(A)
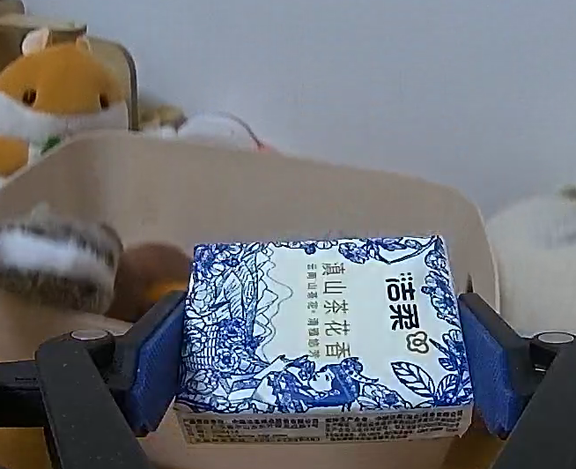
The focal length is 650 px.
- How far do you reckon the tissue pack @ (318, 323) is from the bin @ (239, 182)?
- About 34.7 cm.
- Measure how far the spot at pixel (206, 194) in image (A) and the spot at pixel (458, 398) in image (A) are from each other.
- About 37.6 cm.
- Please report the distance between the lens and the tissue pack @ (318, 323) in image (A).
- About 13.1 cm.
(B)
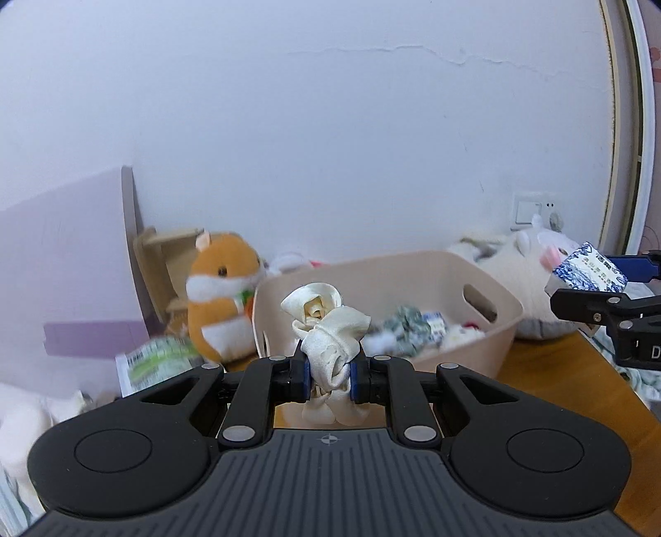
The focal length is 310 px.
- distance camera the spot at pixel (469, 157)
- About 53.7 cm.
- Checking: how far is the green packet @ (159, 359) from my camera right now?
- About 37.5 cm.
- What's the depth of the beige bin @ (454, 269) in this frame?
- About 43.2 cm.
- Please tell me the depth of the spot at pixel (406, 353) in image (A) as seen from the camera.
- About 12.6 cm.
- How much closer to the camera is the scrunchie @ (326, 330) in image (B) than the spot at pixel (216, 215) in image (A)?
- 36.4 cm.
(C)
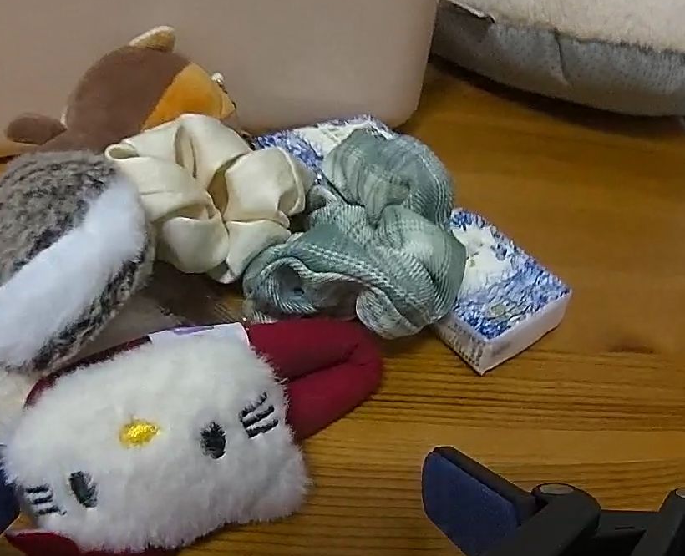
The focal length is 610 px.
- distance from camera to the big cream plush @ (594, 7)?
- About 30.5 cm.
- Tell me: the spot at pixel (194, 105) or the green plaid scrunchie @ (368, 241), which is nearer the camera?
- The green plaid scrunchie @ (368, 241).
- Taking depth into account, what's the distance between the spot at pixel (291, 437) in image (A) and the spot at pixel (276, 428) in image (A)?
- About 0.4 cm.
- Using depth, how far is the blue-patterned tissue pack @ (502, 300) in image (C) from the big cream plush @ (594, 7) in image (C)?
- About 20.6 cm.
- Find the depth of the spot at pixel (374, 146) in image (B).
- About 51.8 cm.
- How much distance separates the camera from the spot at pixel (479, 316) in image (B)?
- About 39.2 cm.
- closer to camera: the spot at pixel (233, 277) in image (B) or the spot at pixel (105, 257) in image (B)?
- The spot at pixel (233, 277) in image (B).
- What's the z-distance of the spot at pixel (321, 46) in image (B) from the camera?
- About 43.0 cm.
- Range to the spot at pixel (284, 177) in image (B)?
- About 52.9 cm.
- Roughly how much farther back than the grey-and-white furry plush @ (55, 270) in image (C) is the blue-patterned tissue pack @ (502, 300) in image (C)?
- About 8.5 cm.
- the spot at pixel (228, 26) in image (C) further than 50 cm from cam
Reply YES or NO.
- NO.
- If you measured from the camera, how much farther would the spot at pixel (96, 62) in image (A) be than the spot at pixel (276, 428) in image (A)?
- About 35.6 cm.
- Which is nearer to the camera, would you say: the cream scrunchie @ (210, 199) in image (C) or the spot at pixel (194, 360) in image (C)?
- The spot at pixel (194, 360) in image (C).
